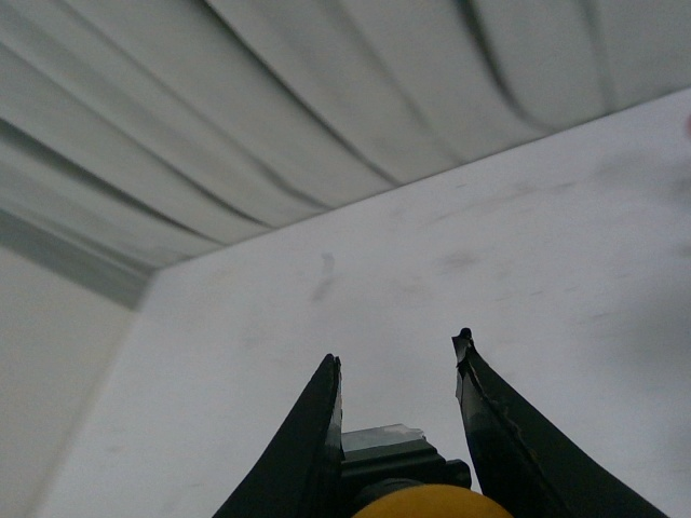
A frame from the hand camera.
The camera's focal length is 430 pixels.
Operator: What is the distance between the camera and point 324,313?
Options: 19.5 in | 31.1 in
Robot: 19.5 in
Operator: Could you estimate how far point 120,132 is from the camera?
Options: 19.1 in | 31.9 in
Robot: 19.1 in
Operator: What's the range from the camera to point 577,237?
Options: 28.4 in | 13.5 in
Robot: 13.5 in
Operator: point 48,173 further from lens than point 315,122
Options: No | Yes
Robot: Yes
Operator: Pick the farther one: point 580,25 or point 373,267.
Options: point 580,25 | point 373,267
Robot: point 373,267
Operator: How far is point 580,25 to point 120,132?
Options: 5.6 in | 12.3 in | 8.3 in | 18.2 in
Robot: 18.2 in
